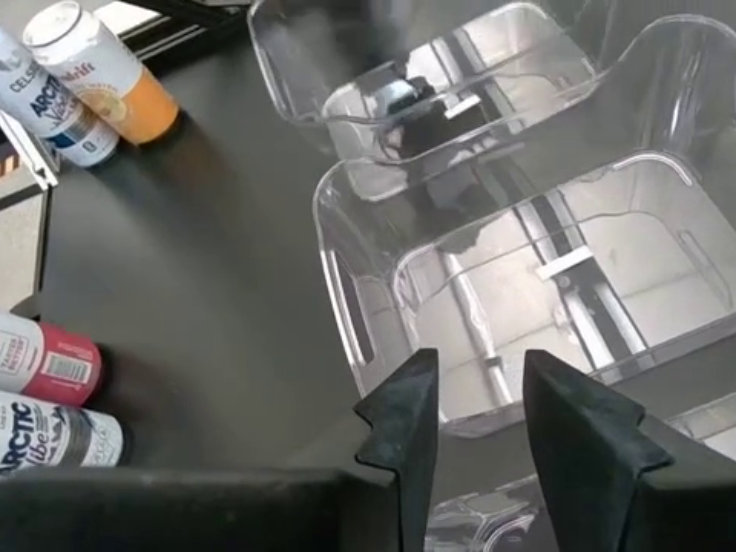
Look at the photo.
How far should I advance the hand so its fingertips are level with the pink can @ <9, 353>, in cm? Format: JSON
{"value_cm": 19.8}
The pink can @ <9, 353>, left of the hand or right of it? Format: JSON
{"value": "left"}
